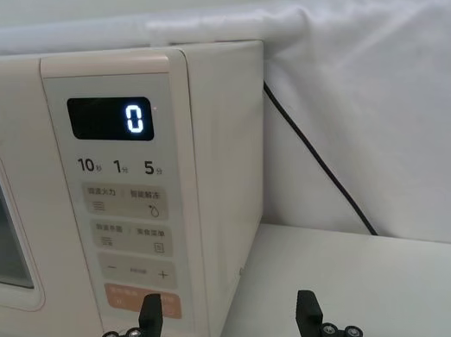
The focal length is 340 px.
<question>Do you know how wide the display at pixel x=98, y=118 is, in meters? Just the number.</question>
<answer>0.023</answer>
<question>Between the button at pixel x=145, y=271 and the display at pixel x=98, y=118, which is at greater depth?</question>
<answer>button</answer>
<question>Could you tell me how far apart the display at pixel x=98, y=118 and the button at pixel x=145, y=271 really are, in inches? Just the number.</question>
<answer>4.1</answer>
